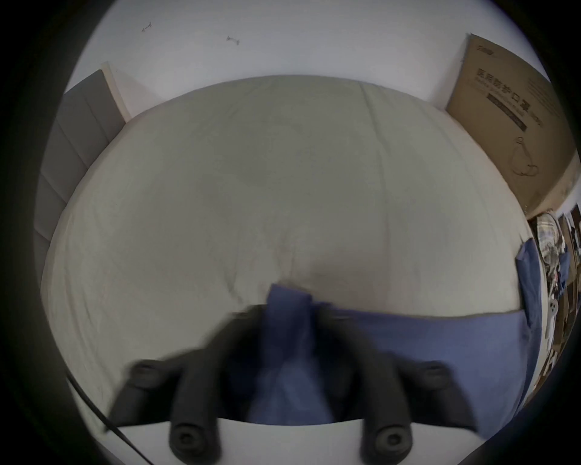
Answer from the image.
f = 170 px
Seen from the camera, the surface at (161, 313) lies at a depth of thirteen centimetres.
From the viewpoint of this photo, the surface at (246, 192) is twenty centimetres away.
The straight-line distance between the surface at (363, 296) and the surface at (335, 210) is nine centimetres.
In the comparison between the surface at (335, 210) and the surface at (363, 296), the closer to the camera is the surface at (363, 296).
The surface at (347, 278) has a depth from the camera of fifteen centimetres.
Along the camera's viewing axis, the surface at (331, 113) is thirty-one centimetres out.
